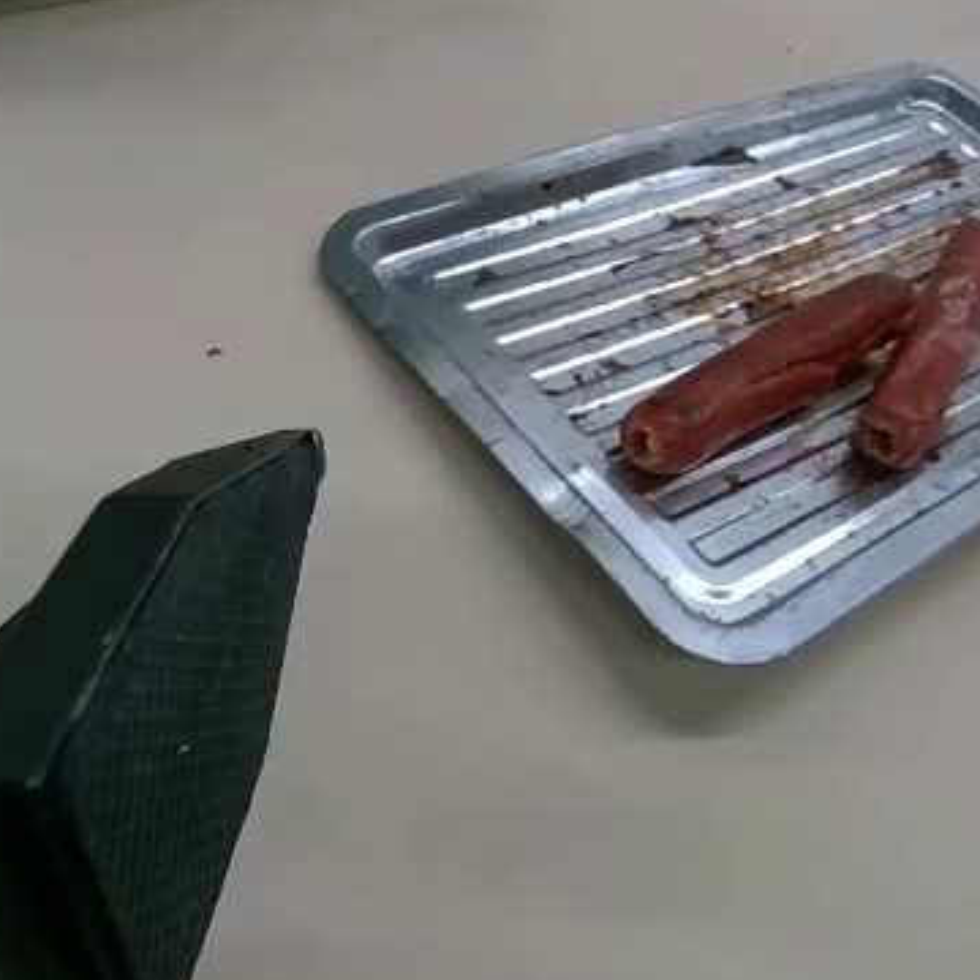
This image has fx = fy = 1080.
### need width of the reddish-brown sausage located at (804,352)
I'd estimate 0.02m.

